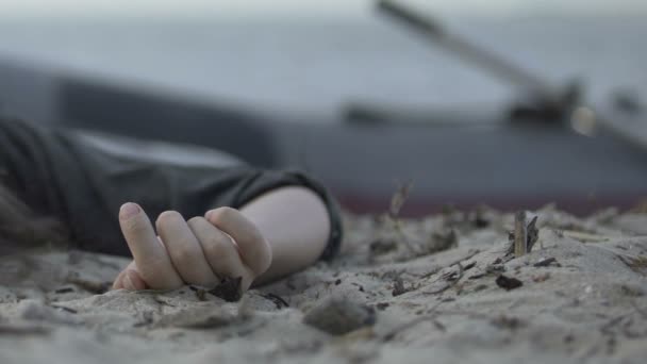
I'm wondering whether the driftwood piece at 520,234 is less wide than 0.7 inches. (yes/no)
yes
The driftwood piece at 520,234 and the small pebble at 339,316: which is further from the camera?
The driftwood piece.
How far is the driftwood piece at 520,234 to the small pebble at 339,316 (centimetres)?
approx 14.9 centimetres
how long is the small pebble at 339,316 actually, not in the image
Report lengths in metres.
My estimate is 0.037 metres.
